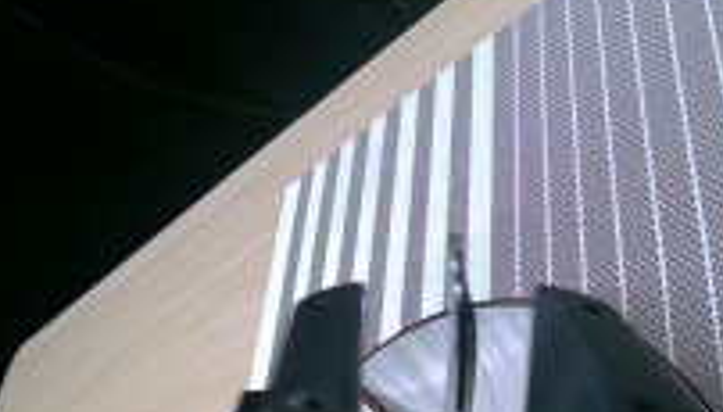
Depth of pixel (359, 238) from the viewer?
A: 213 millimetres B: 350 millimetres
B

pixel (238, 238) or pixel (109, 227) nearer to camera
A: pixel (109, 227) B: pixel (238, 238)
B

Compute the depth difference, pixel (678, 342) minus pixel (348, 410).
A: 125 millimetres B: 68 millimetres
A

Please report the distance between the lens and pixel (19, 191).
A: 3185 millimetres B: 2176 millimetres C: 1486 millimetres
C

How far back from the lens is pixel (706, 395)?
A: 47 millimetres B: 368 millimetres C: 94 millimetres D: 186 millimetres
D

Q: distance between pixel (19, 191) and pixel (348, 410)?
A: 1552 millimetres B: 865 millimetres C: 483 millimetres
A

